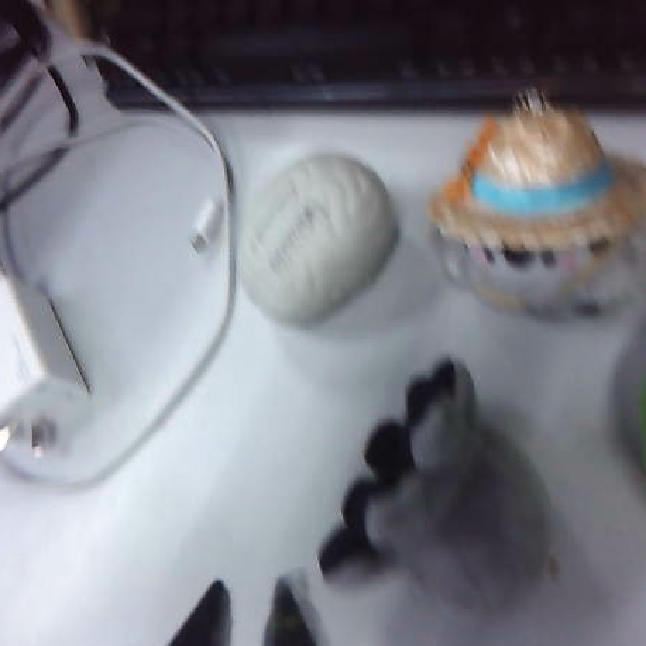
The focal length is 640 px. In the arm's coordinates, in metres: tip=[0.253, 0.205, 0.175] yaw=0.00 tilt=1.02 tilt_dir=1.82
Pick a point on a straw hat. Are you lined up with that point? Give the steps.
Straw hat: pixel (536, 186)
Going straight down, the gripper lands at: (448, 614)
Gap right in the image ≈ 0.048 m
Gap up in the image ≈ 0.119 m
Image right, in the arm's axes = (cos(yaw), sin(yaw)) = (cos(0.00), sin(0.00)) = (1.000, 0.000)
Image up, in the arm's axes = (-sin(yaw), cos(yaw)) = (0.000, 1.000)
Move = gap right * image right + gap up * image up = 0.048 * (1.000, 0.000) + 0.119 * (0.000, 1.000) = (0.048, 0.119) m
Goal = tip + move = (0.253, 0.205) + (0.048, 0.119) = (0.301, 0.324) m
Distance to move = sqrt(0.048^2 + 0.119^2) = 0.128 m
Lined up (within 0.02 m)? 0.128 >= 0.02, so no
